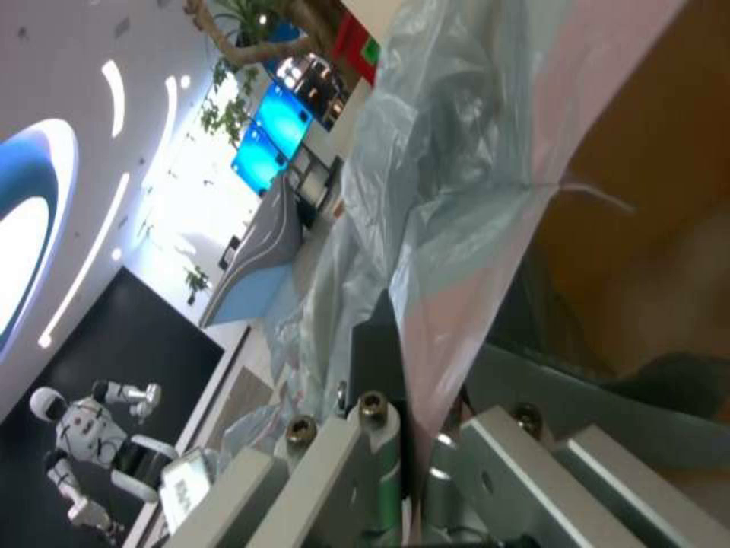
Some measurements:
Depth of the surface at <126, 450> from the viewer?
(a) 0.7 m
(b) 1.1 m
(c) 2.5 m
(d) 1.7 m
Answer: c
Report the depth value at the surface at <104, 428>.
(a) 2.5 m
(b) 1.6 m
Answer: a
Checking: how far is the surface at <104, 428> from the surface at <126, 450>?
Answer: 0.2 m
